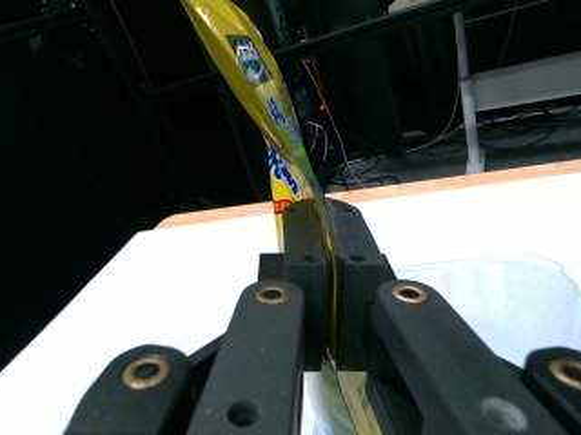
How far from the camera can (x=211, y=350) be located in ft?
0.221

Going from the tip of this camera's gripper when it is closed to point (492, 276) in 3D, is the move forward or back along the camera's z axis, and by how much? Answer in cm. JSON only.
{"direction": "forward", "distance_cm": 8.5}

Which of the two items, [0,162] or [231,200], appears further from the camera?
[231,200]

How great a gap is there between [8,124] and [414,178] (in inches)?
57.62

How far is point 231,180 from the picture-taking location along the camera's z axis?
61.10 inches

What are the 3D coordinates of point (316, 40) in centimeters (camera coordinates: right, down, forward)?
(7.1, -48.5, 107.8)

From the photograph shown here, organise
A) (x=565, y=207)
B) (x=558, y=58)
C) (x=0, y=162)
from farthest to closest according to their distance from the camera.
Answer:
(x=558, y=58) > (x=0, y=162) > (x=565, y=207)

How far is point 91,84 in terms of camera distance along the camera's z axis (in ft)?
4.156

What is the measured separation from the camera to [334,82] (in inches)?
70.12

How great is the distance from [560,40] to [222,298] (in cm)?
171.2

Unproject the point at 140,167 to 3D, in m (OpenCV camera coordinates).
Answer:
(-0.547, -0.182, 1.426)

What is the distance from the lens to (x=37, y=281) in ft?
3.512

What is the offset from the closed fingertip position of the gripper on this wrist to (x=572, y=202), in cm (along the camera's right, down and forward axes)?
(23.5, -2.0, 22.8)

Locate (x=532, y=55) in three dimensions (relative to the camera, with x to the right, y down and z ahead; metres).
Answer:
(0.941, -0.632, 1.540)

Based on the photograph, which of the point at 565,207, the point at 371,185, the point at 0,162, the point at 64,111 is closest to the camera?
the point at 565,207

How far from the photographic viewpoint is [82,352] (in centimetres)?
40.4

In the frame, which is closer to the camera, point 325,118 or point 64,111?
point 64,111

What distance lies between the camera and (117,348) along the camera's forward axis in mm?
389

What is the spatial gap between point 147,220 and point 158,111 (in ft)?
1.303

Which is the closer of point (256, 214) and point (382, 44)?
point (256, 214)

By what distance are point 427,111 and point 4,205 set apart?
1.702 m

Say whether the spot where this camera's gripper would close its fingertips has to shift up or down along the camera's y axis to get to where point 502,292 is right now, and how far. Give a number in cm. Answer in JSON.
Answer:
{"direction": "down", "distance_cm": 3.1}

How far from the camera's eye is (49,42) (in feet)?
3.758

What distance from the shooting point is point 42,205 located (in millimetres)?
1100

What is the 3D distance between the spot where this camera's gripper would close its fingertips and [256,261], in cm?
32.5

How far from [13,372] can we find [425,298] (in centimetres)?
49.7

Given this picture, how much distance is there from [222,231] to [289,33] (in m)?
1.606
